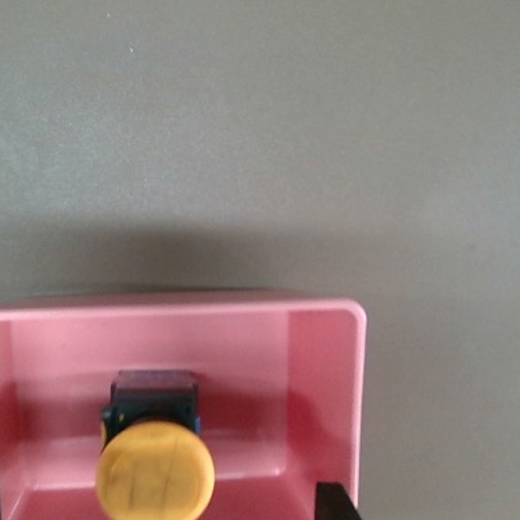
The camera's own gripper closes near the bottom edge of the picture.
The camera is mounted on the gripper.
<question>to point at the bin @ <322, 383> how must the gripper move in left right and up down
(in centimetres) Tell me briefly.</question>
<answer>About 6.2 cm right and 2.0 cm up.</answer>
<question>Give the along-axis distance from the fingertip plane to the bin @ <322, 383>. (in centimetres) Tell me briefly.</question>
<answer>Around 5.6 cm forward.</answer>
